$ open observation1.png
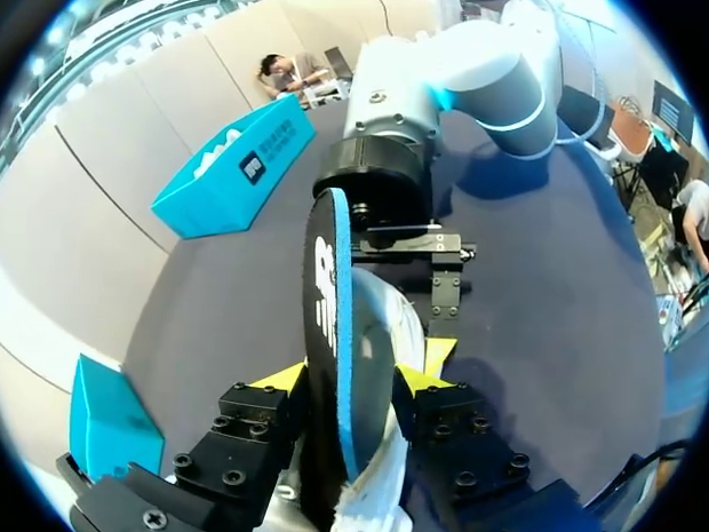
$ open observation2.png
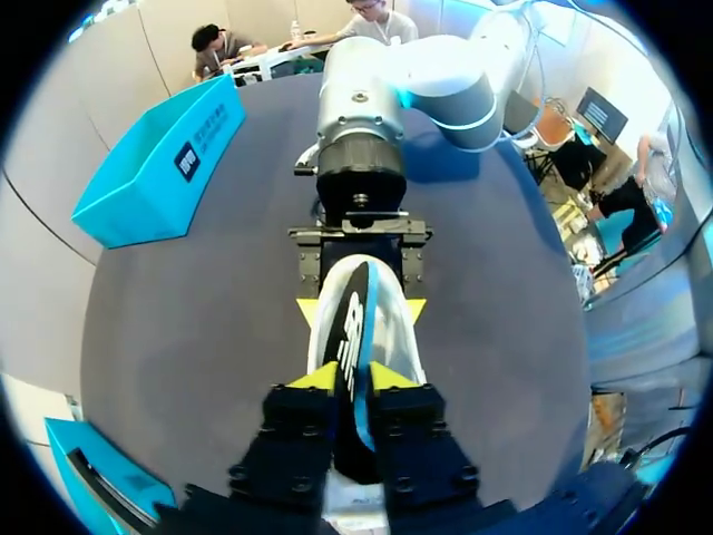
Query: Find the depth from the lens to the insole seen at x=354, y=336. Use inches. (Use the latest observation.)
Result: around 4.6 in
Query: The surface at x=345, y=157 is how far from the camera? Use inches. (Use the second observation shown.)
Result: around 5.6 in
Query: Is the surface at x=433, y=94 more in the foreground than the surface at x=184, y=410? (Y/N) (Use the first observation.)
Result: Y
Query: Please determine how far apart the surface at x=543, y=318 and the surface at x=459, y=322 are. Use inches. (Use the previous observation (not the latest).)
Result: around 3.4 in
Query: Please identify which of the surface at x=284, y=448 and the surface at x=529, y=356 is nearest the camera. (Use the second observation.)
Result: the surface at x=284, y=448
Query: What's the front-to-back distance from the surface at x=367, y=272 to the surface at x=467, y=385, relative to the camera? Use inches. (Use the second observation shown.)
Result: around 3.7 in
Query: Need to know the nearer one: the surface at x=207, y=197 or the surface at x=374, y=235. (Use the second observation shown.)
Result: the surface at x=374, y=235
